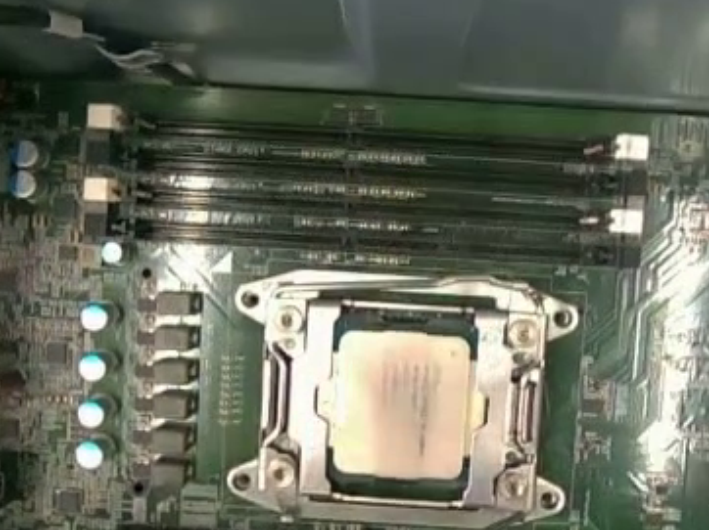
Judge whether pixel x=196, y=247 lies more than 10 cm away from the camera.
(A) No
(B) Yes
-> B
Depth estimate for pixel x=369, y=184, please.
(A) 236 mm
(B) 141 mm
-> A
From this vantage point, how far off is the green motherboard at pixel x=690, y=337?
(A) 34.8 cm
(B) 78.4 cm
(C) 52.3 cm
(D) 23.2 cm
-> D
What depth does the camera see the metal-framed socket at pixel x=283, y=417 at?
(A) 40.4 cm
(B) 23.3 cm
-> B
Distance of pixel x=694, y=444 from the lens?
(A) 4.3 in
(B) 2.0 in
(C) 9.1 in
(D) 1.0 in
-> C
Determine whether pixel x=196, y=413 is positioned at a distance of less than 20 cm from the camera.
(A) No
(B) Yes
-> A
